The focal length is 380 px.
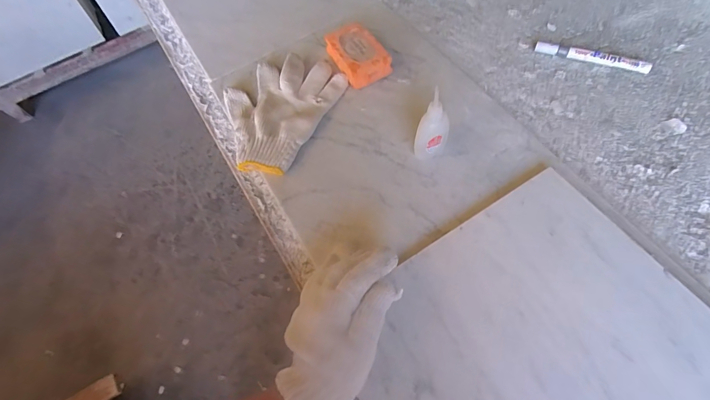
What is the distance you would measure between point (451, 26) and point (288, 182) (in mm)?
367

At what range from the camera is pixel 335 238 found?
415 millimetres

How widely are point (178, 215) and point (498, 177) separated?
1286mm

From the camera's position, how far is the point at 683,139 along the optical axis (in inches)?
17.87

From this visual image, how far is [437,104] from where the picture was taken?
39.9cm

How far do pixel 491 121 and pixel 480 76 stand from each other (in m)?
0.09

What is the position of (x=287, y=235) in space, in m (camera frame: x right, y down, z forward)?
(-0.078, 0.042, 0.442)

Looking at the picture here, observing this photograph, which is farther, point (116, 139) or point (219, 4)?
point (116, 139)

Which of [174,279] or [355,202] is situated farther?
[174,279]

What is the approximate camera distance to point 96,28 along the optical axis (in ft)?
5.54

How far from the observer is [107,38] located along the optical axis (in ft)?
5.65

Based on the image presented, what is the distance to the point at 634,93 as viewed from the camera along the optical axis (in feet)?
1.62

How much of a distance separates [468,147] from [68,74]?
1926mm

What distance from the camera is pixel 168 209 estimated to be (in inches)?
57.24

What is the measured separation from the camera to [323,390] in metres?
0.30

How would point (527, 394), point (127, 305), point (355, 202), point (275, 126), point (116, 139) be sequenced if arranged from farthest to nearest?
1. point (116, 139)
2. point (127, 305)
3. point (275, 126)
4. point (355, 202)
5. point (527, 394)

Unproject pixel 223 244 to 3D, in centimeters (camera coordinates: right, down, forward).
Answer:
(-47.5, 16.1, 137.8)

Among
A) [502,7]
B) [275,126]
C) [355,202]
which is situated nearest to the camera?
[355,202]

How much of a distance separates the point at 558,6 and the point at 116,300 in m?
1.58

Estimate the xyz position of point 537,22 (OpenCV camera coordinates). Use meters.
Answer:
(0.278, -0.271, 0.580)

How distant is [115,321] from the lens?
4.382ft

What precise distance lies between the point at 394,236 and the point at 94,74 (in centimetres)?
189.2

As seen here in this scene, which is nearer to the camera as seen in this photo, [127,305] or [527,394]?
[527,394]
